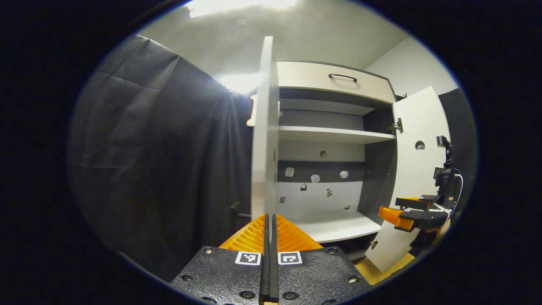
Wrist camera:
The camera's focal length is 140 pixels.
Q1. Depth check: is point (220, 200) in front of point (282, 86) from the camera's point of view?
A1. No.

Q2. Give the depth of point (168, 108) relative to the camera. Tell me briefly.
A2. Around 23.2 cm.

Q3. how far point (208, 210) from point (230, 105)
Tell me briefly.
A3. Looks like 34.8 cm.

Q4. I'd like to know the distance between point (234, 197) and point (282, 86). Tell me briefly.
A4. Around 34.0 cm.

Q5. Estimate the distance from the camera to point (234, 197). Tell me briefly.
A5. 36.2 cm, roughly.

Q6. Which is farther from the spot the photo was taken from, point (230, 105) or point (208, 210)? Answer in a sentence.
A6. Point (230, 105) sits farther back.

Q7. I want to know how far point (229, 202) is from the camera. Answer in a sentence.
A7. Point (229, 202) sits about 35.1 cm away.

